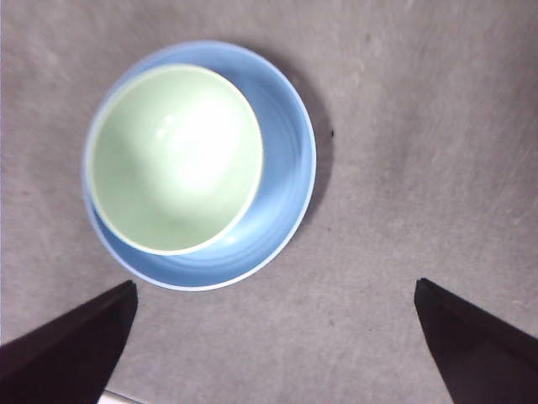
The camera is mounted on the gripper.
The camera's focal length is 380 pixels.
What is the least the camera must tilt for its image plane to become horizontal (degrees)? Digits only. 15
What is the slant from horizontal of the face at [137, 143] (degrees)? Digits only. 75
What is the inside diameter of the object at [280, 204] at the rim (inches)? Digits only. 7
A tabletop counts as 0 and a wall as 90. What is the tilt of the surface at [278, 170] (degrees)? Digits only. 9
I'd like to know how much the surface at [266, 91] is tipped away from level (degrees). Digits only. 41
